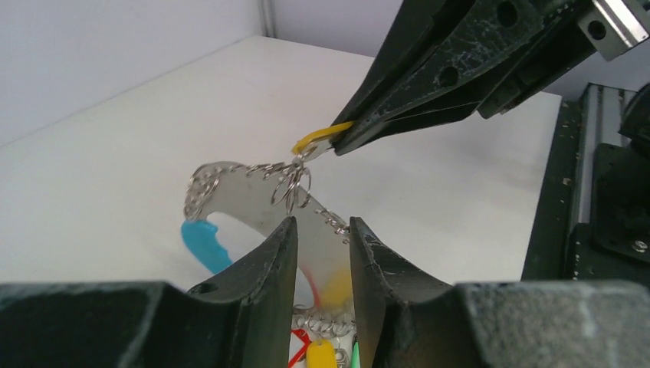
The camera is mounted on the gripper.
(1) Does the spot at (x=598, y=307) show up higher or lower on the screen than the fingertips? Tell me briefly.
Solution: In the image, the spot at (x=598, y=307) appears lower than the fingertips.
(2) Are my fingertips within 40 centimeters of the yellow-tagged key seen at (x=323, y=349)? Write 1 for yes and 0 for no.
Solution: 1
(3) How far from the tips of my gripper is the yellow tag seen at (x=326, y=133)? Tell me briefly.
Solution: 4.9 centimeters, roughly.
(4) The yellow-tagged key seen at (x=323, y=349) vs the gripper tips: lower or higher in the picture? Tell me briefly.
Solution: In the picture, the yellow-tagged key seen at (x=323, y=349) appears lower than the gripper tips.
